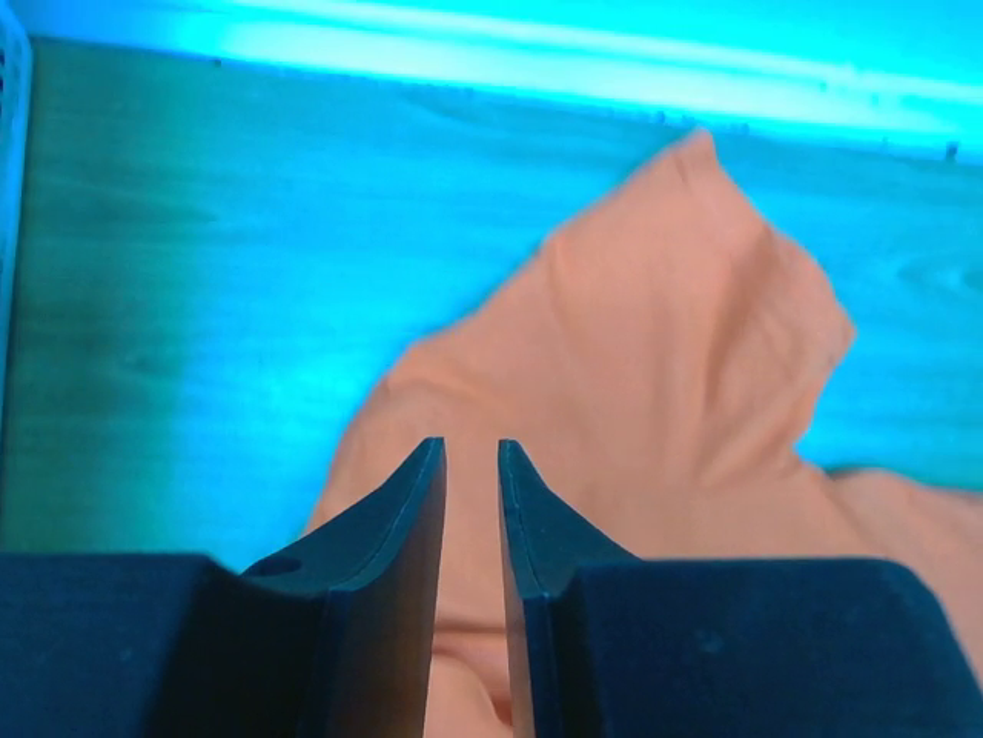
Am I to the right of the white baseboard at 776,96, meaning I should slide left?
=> no
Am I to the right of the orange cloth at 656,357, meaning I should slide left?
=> no
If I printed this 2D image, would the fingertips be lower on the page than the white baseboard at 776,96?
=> yes
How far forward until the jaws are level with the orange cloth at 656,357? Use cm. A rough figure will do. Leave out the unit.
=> 12
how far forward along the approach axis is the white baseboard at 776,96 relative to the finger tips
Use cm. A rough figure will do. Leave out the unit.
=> 23
